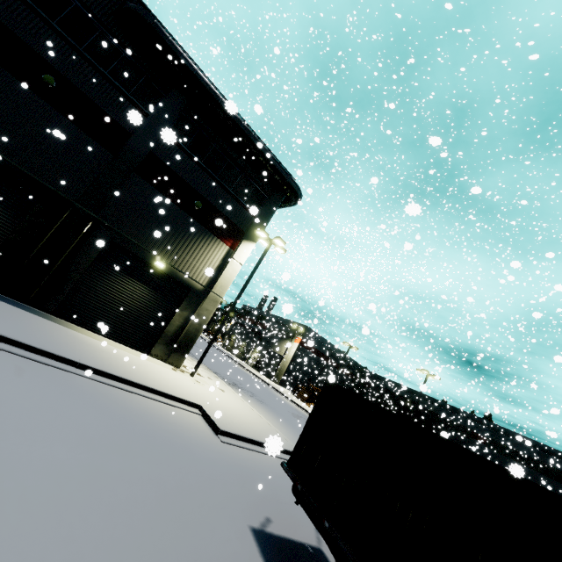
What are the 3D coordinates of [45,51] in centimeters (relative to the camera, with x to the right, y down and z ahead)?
(-1013, -986, 1207)

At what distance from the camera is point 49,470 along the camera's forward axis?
4.76 m

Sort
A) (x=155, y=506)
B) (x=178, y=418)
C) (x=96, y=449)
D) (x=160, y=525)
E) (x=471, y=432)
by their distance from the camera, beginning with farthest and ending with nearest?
1. (x=471, y=432)
2. (x=178, y=418)
3. (x=96, y=449)
4. (x=155, y=506)
5. (x=160, y=525)

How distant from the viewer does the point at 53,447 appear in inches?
209

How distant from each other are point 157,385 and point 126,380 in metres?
1.57

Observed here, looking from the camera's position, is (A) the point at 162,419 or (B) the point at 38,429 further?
(A) the point at 162,419

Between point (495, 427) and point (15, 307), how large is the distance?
5728 cm

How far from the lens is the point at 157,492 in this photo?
5.70 metres

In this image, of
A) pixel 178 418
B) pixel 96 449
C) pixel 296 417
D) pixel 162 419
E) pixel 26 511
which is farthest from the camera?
pixel 296 417

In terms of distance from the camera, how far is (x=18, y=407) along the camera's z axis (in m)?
5.88

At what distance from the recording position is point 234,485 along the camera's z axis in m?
7.64

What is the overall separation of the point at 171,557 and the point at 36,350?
747cm

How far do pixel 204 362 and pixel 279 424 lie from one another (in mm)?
11593

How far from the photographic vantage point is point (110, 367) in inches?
412

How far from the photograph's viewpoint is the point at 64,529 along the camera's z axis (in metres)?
3.94

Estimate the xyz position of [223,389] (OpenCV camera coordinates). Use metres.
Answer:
(-3.68, 6.95, 18.00)

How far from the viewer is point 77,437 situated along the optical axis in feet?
19.7

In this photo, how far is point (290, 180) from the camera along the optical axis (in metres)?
18.8

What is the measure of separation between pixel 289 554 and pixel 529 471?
165ft

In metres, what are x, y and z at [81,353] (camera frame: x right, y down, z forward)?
(-7.26, 2.63, 10.22)

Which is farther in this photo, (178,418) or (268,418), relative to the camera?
(268,418)

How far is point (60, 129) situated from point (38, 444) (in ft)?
44.2

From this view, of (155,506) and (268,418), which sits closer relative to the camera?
(155,506)
